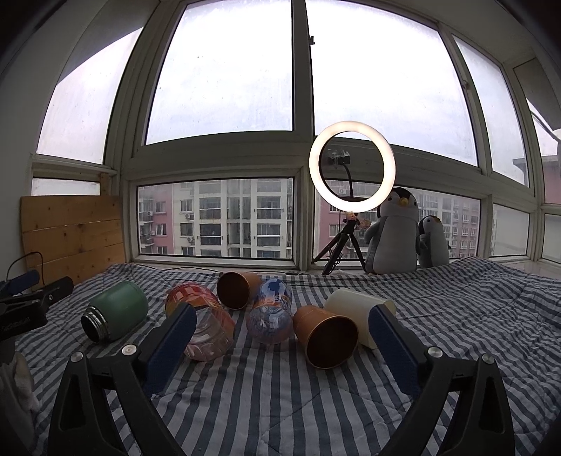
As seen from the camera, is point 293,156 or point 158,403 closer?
point 158,403

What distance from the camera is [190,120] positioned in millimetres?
654

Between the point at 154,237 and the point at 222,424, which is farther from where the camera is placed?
the point at 154,237

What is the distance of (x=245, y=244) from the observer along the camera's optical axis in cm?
76.2

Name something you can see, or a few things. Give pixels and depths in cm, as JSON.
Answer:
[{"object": "tripod", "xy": [349, 227], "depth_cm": 60.6}, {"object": "cream cup", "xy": [357, 314], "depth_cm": 26.2}, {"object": "brown paper cup", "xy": [326, 334], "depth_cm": 27.0}]

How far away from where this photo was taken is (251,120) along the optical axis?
0.655 m

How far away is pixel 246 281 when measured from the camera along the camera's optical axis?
15.31 inches

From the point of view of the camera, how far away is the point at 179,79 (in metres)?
0.620

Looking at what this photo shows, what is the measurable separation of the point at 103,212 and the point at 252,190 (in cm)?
55.4

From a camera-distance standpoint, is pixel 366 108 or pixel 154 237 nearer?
pixel 366 108

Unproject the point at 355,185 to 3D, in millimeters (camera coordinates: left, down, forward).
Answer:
(-229, -178, 623)

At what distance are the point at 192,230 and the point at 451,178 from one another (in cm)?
103.9

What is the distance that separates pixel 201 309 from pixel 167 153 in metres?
0.655

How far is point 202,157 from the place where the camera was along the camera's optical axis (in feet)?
2.138

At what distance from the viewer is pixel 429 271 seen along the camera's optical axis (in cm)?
55.6

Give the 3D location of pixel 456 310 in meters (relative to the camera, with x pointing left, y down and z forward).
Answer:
(-0.364, 0.140, 0.324)

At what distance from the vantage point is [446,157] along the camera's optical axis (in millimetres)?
654

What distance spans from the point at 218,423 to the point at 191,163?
28.23 inches
